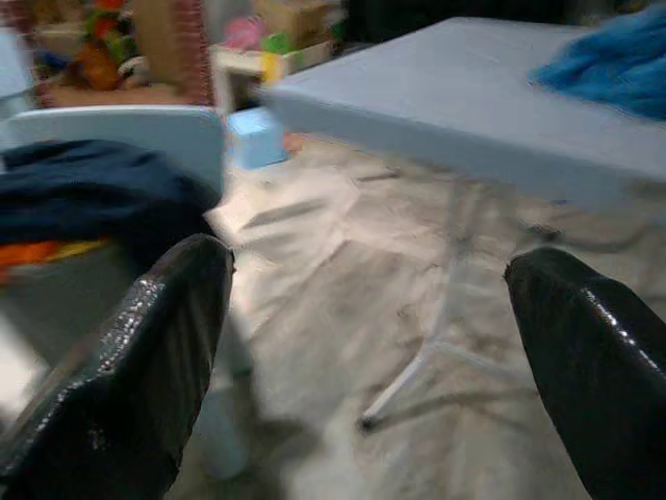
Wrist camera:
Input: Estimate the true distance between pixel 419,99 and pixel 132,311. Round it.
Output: 44 cm.
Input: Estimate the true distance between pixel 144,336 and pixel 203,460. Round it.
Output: 92 cm.
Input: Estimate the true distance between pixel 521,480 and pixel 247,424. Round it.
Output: 58 cm.
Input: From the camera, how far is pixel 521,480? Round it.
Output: 85 cm.
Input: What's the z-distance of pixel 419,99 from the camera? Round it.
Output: 46 cm.
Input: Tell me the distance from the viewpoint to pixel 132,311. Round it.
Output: 7 cm.
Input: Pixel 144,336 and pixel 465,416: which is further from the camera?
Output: Pixel 465,416.
